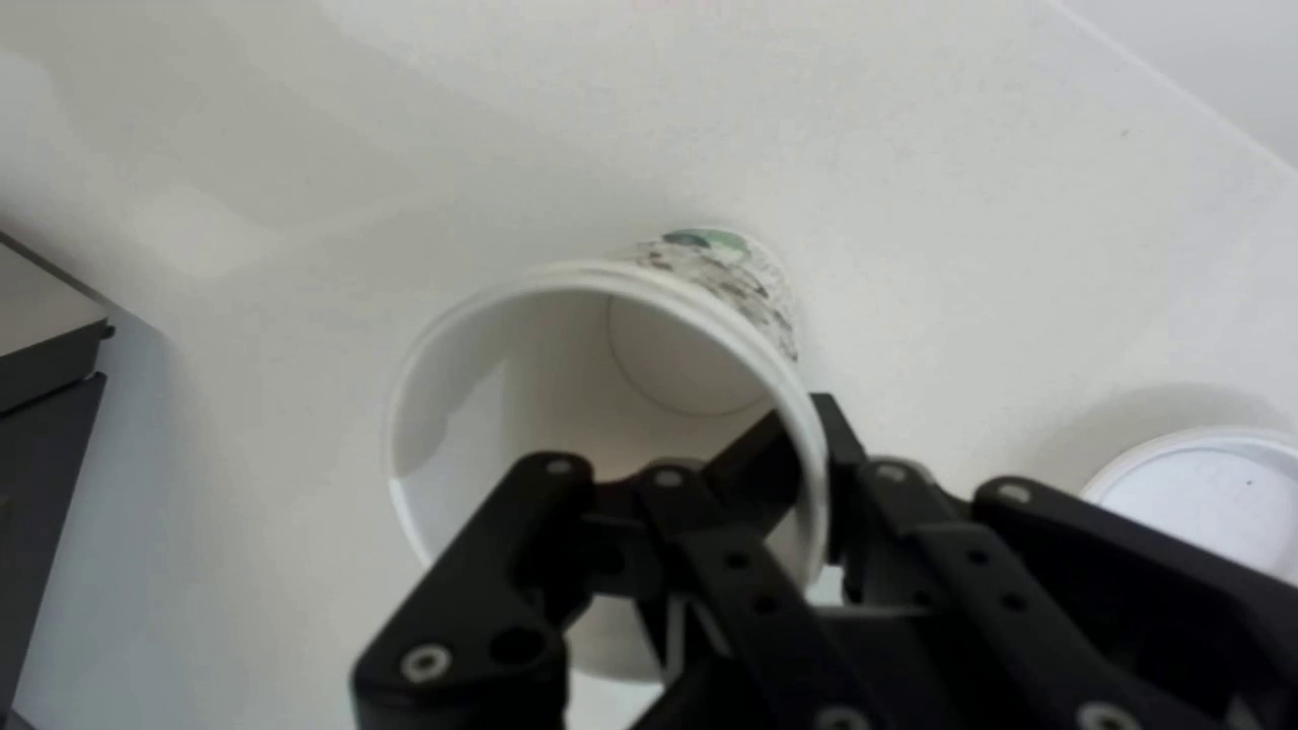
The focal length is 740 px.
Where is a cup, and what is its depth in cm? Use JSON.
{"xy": [615, 358], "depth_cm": 26.3}
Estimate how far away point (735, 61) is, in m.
0.237
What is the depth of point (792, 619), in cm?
8.5
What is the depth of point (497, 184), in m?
0.269
